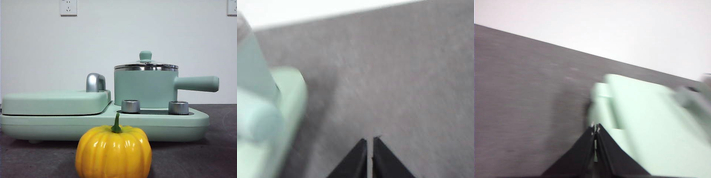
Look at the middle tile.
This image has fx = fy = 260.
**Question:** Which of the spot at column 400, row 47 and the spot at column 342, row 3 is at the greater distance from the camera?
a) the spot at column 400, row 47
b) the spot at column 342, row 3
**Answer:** b

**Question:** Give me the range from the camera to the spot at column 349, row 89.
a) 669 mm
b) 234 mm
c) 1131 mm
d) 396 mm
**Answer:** d

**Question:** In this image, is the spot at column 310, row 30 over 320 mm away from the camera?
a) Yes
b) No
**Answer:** a

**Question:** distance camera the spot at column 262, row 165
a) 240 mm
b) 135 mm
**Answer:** a

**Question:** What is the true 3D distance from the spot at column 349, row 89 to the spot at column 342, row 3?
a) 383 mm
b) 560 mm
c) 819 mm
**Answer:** a

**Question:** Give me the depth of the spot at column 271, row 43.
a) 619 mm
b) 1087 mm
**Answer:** a

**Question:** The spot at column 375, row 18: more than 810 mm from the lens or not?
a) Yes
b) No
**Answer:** b

